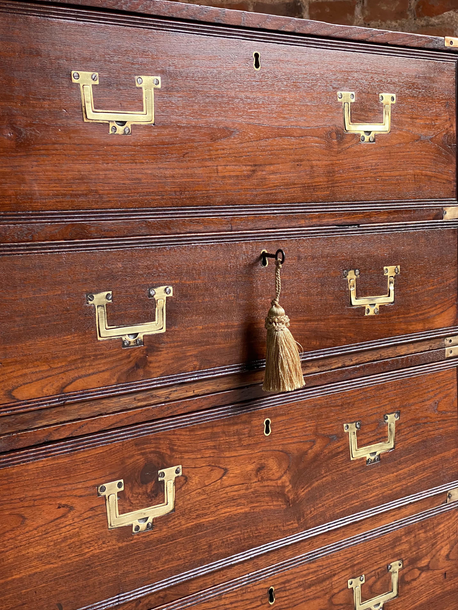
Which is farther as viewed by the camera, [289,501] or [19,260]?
[289,501]

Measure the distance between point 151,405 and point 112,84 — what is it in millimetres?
536

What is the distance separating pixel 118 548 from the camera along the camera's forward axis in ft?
3.44

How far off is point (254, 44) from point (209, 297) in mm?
468

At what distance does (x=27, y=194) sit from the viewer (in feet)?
3.09

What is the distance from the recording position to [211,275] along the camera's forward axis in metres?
1.11

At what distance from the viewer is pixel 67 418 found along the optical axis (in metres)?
1.00

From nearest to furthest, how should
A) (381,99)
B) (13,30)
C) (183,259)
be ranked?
(13,30) → (183,259) → (381,99)

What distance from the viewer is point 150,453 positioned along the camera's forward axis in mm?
1077

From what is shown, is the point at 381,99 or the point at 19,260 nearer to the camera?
the point at 19,260

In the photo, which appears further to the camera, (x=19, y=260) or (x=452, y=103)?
(x=452, y=103)

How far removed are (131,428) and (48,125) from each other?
20.2 inches

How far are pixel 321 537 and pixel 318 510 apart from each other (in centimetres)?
6

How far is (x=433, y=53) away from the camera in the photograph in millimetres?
1355

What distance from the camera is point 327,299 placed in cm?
125

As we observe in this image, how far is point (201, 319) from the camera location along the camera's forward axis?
1109 mm

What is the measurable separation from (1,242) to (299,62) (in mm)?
649

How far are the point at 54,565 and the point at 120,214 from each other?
576 millimetres

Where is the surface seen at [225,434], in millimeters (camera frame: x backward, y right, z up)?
(-1152, -7, -241)

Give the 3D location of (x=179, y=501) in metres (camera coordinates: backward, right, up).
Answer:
(-1.10, -0.09, -0.35)

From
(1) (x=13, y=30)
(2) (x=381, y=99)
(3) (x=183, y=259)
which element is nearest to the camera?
(1) (x=13, y=30)

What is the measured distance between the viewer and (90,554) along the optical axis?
1.02m

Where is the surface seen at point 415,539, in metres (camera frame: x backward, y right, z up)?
(-1.43, 0.43, -0.54)
